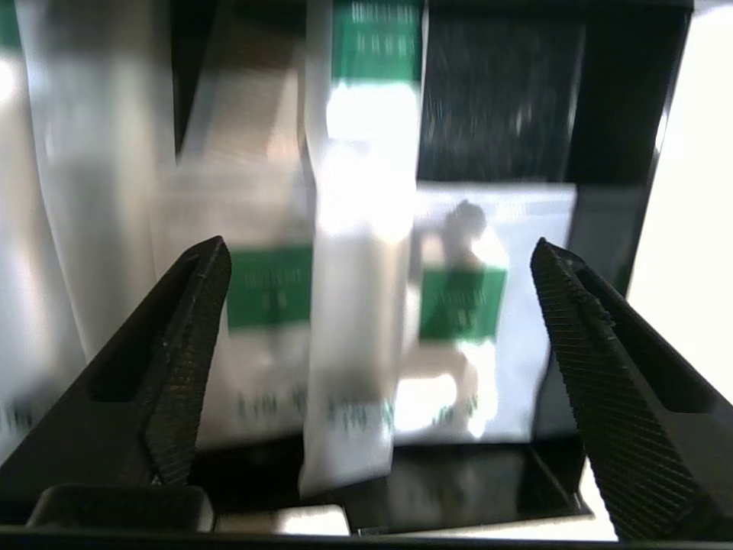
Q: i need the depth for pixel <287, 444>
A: About 173 millimetres.
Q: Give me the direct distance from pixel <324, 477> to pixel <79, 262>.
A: About 106 millimetres, straight-line.
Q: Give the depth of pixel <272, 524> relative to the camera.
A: Estimated at 157 millimetres.
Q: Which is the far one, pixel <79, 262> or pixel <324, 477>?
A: Pixel <324, 477> is deeper.
